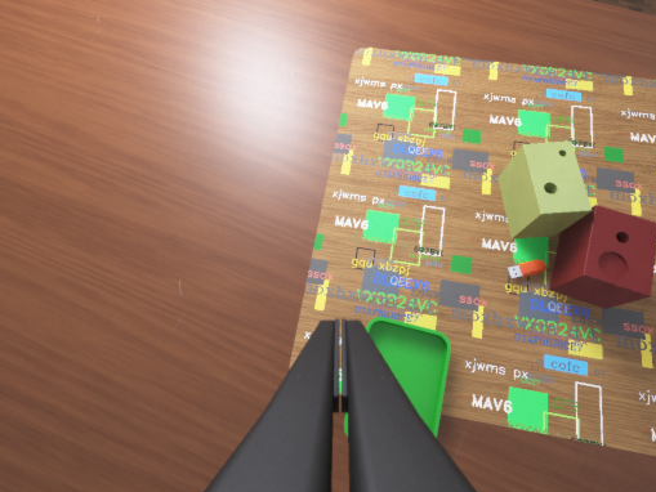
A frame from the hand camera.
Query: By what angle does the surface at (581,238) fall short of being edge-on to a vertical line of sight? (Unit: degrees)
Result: 0
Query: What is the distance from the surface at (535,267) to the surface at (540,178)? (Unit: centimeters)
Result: 9.3
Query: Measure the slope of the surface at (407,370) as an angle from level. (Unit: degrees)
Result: 0
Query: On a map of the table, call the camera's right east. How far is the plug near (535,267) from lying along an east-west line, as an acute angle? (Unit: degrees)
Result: 13
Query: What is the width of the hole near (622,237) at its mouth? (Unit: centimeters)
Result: 1.1
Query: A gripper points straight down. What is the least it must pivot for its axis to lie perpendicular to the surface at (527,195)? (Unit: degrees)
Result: 90
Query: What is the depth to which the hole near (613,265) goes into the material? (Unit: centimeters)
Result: 0.4
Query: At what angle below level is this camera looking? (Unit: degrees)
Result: 71
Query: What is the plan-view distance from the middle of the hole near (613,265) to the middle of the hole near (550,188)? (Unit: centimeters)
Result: 8.6
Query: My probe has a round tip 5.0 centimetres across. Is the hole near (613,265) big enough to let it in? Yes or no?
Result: No.
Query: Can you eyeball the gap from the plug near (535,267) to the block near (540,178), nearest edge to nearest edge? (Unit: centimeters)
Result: 2.6
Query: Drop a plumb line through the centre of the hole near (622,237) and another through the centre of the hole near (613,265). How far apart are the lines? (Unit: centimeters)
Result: 3.0
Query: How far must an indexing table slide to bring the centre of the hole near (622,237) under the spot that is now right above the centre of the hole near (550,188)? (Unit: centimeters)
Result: 7.6
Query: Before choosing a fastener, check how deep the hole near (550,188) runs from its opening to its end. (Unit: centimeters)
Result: 1.2
